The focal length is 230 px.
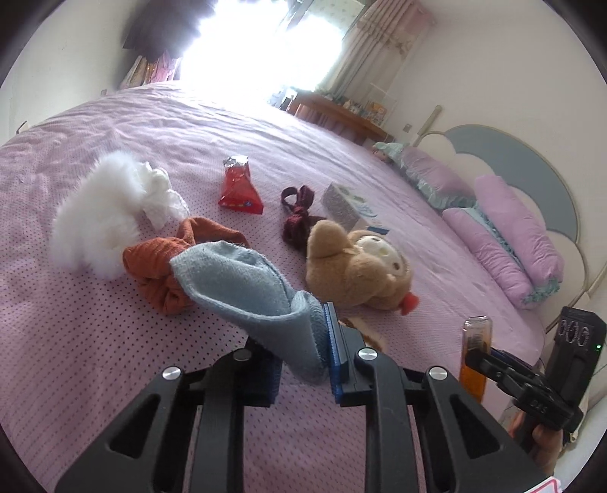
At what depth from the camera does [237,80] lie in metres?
1.910

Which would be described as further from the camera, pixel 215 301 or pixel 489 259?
pixel 489 259

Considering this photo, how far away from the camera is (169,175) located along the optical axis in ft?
0.753

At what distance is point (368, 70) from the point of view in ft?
6.122

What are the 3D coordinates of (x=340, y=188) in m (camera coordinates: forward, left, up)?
(0.353, -0.056, 0.101)

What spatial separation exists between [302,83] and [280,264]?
2.560 m

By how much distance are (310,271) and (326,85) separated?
2.504m

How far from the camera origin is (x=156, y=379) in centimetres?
6.0

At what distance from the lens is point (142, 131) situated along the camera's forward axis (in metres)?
0.283

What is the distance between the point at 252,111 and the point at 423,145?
1556 mm

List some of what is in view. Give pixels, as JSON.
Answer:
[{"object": "bed", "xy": [95, 360]}]

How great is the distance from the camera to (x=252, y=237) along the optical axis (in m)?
0.220

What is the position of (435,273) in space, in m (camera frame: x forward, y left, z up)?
(0.411, -0.259, -0.041)

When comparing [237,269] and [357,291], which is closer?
[237,269]

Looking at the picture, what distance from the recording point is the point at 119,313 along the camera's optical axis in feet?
0.353

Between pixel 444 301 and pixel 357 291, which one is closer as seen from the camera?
pixel 357 291

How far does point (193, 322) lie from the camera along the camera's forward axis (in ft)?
0.436

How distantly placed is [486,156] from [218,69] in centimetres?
261.5
